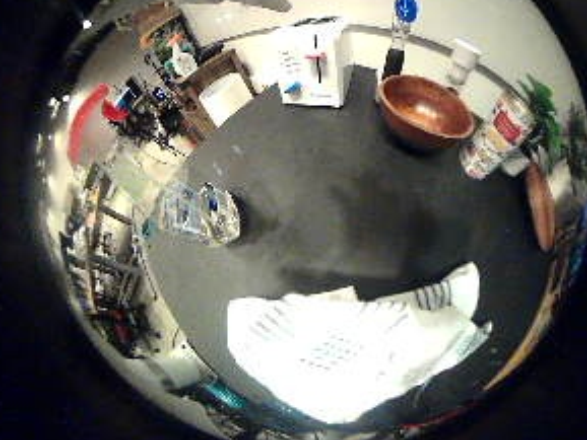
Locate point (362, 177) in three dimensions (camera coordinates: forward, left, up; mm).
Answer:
(231, -115, 67)

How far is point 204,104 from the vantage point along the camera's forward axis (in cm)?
63.2

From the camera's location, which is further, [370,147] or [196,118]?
[196,118]

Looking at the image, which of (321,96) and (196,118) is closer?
(321,96)

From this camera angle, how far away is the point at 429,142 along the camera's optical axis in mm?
142

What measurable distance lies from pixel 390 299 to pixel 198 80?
4.036 feet

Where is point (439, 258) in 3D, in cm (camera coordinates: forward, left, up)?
(17.1, -21.2, -7.7)

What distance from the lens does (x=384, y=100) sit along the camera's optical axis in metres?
0.15

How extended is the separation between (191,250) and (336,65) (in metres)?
0.46

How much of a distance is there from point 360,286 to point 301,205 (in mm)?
150

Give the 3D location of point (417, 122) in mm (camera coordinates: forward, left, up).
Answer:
(205, -258, 186)

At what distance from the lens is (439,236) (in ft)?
0.58

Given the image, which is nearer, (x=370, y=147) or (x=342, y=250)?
(x=342, y=250)

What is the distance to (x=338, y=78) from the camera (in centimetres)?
20.1

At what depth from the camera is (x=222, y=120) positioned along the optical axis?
734mm

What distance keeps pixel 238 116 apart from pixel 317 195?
340mm

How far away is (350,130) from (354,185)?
0.413 ft

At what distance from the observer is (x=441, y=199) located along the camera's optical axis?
0.18 m

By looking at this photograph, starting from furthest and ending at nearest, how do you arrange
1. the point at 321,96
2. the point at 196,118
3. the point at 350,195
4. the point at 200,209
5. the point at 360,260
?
the point at 196,118, the point at 321,96, the point at 350,195, the point at 360,260, the point at 200,209

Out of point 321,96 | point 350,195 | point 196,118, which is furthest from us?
point 196,118

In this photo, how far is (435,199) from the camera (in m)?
0.19

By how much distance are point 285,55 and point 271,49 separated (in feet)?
2.12

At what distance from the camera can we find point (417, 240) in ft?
0.61
